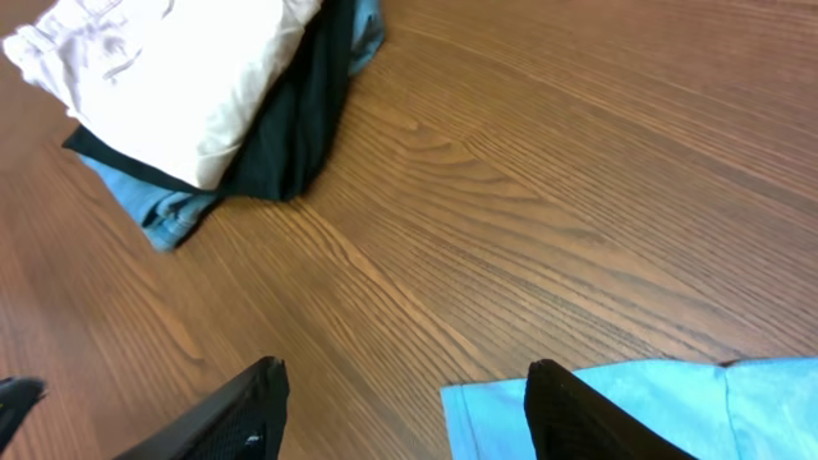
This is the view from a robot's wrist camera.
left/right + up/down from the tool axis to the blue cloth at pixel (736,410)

Right by 7.4 in, down by 4.8 in.

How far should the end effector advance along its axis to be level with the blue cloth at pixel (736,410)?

3.9 in.

